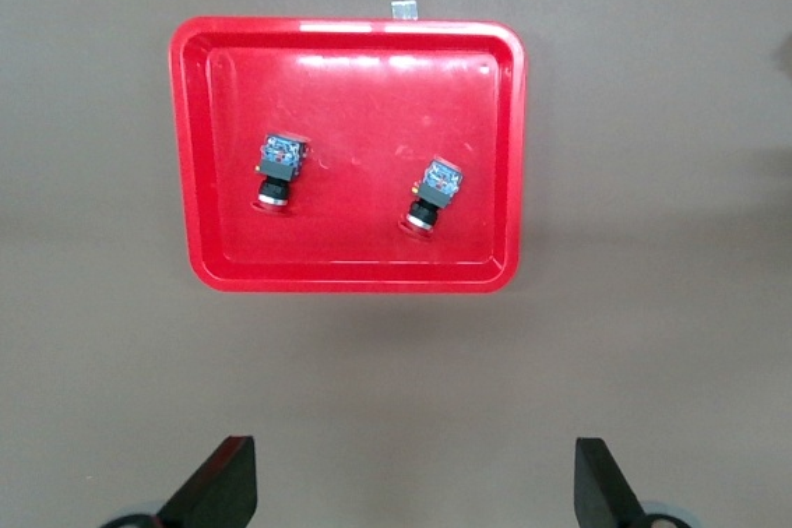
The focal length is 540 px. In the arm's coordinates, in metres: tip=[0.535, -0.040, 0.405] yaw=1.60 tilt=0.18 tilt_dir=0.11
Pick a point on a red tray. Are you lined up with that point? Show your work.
Red tray: pixel (386, 95)
Going straight down, the gripper lands at: (434, 207)
Error right in the image ≈ -0.047 m
Error up in the image ≈ 0.107 m
Image right, in the arm's axes = (cos(yaw), sin(yaw)) = (cos(1.60), sin(1.60)) = (-0.029, 1.000)
Image up, in the arm's axes = (-sin(yaw), cos(yaw)) = (-1.000, -0.029)
Move = error right · image right + error up · image up = -0.047 · (-0.029, 1.000) + 0.107 · (-1.000, -0.029) = (-0.106, -0.050) m
Goal = tip + move = (0.535, -0.040) + (-0.106, -0.050) = (0.429, -0.090) m
Distance to move = √((-0.106)² + (-0.050)²) = 0.117 m
Lined up (within 0.02 m)? 0.117 ≥ 0.02, so no
